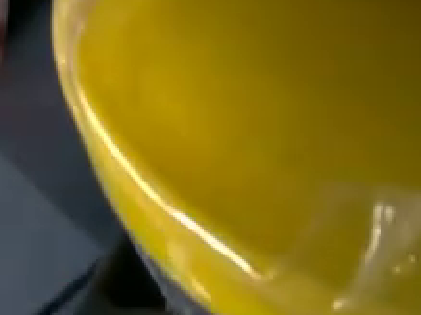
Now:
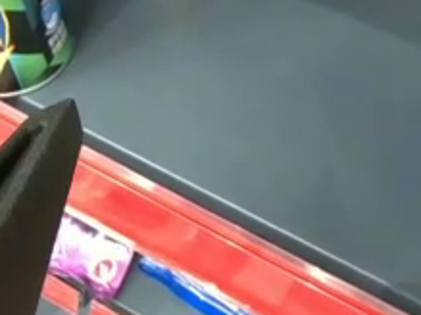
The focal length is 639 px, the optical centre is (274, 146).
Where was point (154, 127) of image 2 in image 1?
out of view
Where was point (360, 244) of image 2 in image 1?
out of view
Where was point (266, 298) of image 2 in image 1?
out of view
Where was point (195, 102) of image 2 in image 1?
out of view
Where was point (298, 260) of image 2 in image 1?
out of view
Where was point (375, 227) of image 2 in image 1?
out of view
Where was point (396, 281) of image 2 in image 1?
out of view
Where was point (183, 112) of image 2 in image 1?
out of view
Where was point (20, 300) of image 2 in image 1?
on the gripper
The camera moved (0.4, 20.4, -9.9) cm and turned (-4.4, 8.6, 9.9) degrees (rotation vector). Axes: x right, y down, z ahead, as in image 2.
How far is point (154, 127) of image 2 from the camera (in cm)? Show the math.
Match in image 1: out of view, so can't triangulate
Depth ≈ 32.0 cm
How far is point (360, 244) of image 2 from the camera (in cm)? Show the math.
Match in image 1: out of view, so can't triangulate
Depth ≈ 29.0 cm
